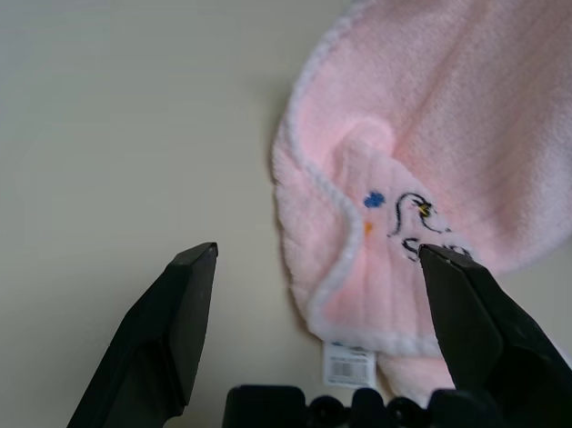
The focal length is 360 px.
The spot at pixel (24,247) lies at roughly 6.1 inches from the camera.
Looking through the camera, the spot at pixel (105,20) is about 10.6 inches away.
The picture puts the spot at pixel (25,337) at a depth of 5.3 inches.
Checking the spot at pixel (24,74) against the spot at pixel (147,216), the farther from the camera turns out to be the spot at pixel (24,74).
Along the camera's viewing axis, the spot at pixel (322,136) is 9.0 inches out.
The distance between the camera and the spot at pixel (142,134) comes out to 8.4 inches.
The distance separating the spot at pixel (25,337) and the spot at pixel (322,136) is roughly 7.2 inches.
